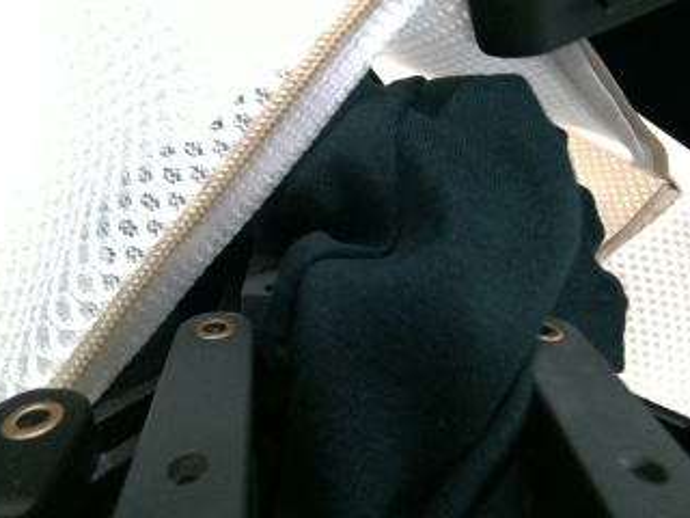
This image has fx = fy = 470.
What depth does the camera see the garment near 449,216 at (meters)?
The depth is 0.07 m.
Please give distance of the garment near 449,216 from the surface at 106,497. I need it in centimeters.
Straight line: 6 cm.
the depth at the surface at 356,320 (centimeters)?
Roughly 7 cm from the viewpoint.
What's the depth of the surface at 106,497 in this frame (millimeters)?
Looks like 61 mm.
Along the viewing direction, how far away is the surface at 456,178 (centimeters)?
It's roughly 7 cm from the lens.
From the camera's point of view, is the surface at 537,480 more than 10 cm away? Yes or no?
No
